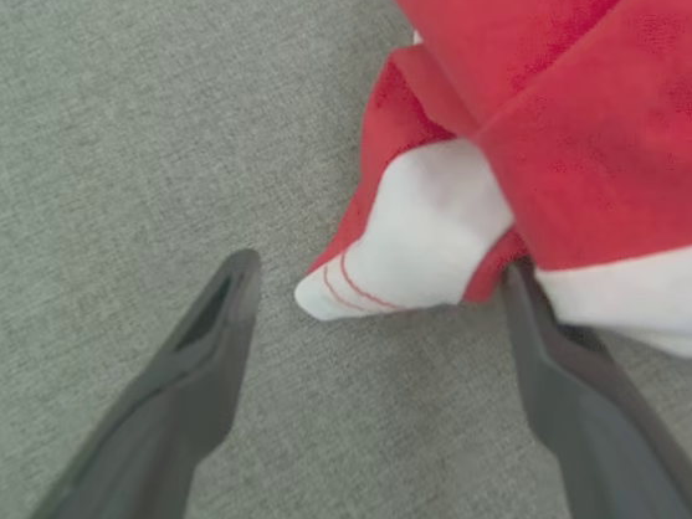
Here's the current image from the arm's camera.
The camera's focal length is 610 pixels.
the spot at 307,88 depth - 16.9 cm
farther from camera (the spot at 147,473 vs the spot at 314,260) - The spot at 314,260
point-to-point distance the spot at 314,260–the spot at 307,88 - 5.1 cm
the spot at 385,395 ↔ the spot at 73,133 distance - 10.9 cm
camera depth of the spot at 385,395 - 14.4 cm
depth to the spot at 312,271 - 14.4 cm
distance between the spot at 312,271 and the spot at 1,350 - 7.6 cm
